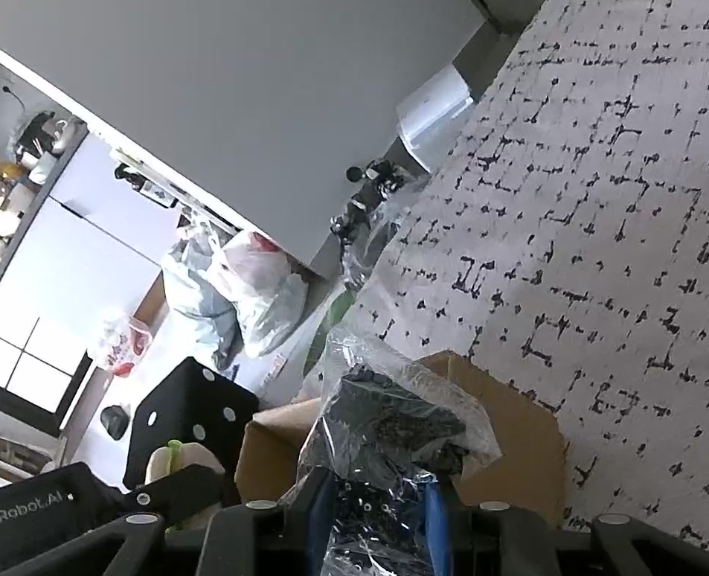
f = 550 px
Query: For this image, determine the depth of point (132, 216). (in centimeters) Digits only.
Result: 230
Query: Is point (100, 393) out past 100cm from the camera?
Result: Yep.
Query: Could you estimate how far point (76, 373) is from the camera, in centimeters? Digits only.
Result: 275
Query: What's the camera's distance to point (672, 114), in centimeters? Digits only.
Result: 31
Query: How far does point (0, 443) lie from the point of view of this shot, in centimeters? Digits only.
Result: 243
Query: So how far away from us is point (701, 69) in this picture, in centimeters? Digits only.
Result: 30
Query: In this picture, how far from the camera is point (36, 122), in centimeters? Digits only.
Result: 219
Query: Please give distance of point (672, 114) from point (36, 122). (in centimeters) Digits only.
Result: 261
